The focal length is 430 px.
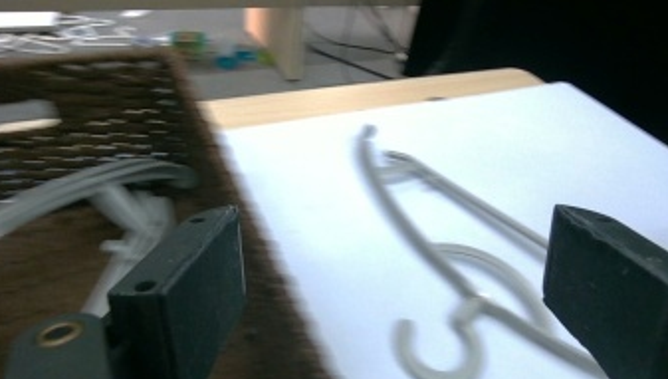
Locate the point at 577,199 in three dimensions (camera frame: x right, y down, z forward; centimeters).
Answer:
(27.4, 1.1, 46.3)

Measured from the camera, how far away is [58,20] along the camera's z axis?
206.7cm

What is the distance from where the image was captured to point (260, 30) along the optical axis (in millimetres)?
2114

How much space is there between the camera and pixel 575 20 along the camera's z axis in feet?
3.792

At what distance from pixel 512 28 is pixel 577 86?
324mm

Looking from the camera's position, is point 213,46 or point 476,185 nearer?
point 476,185

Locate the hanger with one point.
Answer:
[466,306]

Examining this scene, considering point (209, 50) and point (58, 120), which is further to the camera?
point (209, 50)

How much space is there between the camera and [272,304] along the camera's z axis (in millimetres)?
200

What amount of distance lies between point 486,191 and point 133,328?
1.417ft

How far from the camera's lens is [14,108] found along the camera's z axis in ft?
1.045

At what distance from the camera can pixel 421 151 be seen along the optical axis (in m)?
0.493

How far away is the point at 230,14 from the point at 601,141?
2194mm

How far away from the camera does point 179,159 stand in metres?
0.379

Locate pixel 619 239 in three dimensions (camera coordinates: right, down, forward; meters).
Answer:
(0.055, 0.010, 0.078)

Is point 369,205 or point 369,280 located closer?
point 369,280

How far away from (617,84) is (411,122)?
84.7 cm

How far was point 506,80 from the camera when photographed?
2.350 feet
